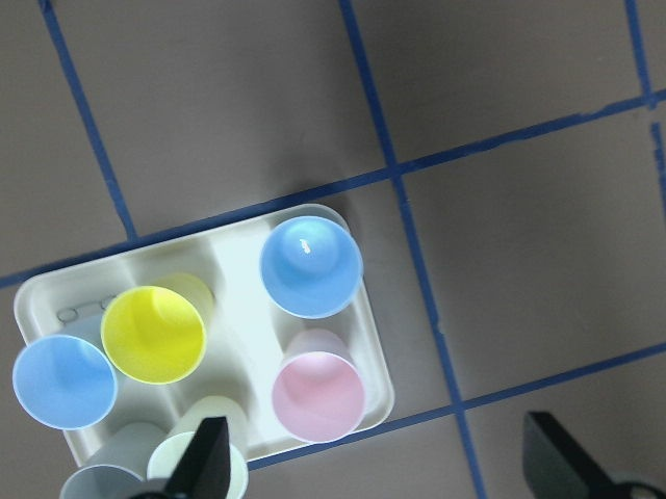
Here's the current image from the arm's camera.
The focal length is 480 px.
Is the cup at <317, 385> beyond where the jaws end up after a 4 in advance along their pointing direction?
yep
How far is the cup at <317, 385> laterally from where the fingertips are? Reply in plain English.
For the cup at <317, 385>: 1.2 in left.
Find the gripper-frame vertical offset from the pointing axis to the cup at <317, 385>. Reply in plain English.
It's 3.3 in down.
